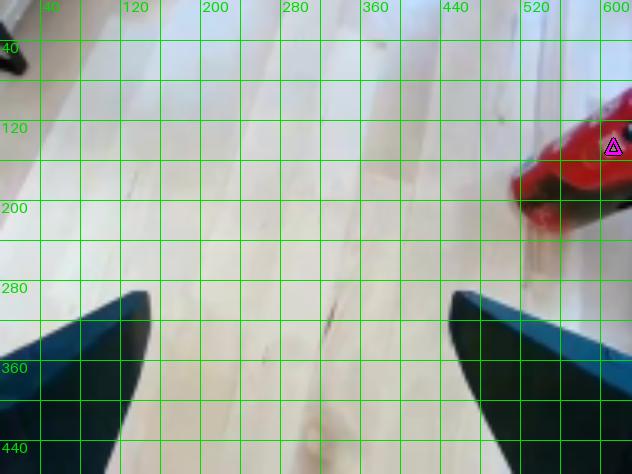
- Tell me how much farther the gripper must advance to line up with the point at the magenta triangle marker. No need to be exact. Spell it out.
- one hundred sixty-six millimetres
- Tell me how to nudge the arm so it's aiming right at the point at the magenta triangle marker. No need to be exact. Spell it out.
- right two hundred three millimetres and up fifteen millimetres
